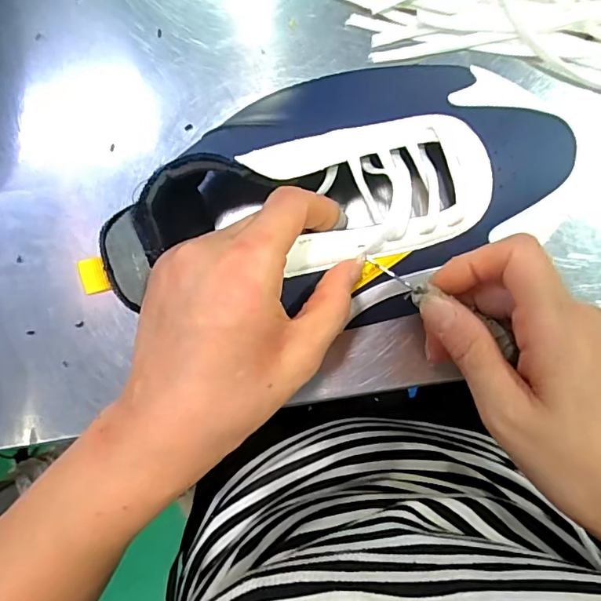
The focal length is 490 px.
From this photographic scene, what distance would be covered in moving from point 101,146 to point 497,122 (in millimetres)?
235

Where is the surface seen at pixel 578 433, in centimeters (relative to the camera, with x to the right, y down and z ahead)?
(10.3, 4.9, 17.9)

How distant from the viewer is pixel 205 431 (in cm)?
18.6

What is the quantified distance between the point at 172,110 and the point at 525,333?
0.793 ft

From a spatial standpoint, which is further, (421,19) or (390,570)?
(421,19)

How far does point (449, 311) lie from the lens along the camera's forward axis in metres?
0.209

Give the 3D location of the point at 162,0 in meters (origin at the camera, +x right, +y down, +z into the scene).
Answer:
(-0.085, -0.186, 0.301)

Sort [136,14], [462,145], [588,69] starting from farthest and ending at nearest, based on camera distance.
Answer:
[136,14] > [588,69] > [462,145]

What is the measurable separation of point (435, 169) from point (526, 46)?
10.6 centimetres

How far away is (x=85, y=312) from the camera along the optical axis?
0.314m

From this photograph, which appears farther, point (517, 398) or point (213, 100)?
point (213, 100)

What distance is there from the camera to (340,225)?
0.230 meters

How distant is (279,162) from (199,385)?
0.105 m

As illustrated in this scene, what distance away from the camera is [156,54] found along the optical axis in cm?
30.4

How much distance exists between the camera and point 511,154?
24.6 cm

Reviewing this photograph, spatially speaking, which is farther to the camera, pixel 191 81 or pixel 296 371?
pixel 191 81

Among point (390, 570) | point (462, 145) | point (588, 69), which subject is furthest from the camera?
point (588, 69)

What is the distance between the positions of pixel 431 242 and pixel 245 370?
4.75 inches

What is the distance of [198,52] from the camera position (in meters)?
0.302

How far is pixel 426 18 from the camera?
27.9 centimetres

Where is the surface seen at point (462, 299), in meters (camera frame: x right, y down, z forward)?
(0.075, -0.001, 0.224)

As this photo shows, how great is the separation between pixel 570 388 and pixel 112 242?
0.650ft

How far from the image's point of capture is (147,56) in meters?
0.304
